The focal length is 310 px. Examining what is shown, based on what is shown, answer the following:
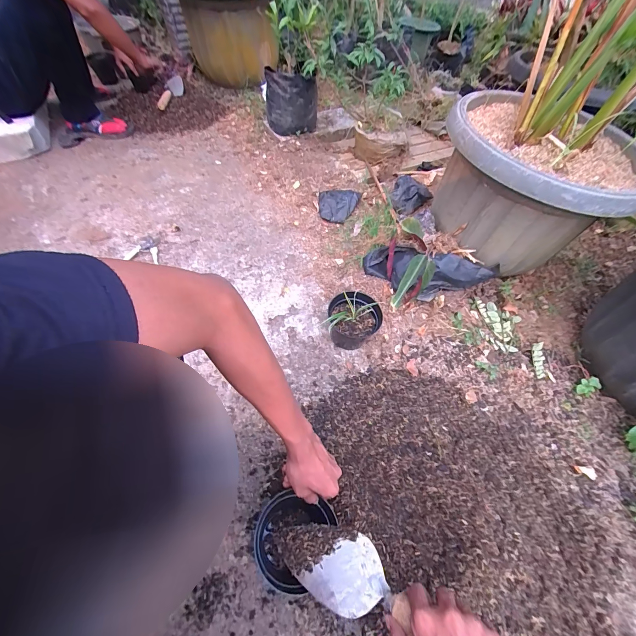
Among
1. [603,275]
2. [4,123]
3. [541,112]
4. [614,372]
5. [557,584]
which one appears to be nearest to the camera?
[557,584]

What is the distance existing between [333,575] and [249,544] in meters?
0.192

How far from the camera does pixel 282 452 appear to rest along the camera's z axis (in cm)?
63.4

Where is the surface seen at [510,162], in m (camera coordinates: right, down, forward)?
(0.390, -0.314, 0.623)

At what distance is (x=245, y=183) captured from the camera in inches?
47.58

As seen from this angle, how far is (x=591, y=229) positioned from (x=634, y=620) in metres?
1.197

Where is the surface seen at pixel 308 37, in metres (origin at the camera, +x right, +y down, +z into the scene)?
(-0.035, -1.029, 1.129)

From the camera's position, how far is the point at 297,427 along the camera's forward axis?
1.381ft

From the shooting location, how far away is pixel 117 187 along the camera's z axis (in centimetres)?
115.4

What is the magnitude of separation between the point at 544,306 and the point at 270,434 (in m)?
0.865

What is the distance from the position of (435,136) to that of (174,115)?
1247mm

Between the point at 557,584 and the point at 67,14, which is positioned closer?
the point at 557,584

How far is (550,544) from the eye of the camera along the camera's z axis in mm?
529

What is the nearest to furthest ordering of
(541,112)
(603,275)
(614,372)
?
1. (614,372)
2. (541,112)
3. (603,275)

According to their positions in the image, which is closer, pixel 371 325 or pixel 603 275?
pixel 371 325

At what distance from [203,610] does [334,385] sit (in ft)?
1.463

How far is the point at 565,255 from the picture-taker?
1.074m

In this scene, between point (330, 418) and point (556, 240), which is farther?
point (556, 240)

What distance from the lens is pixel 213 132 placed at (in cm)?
144.2

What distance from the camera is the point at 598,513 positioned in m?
0.593

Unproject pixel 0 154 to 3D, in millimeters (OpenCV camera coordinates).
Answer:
(-1265, -651, 1227)

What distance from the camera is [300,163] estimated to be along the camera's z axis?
4.176ft

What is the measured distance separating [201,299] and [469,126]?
2.408 ft
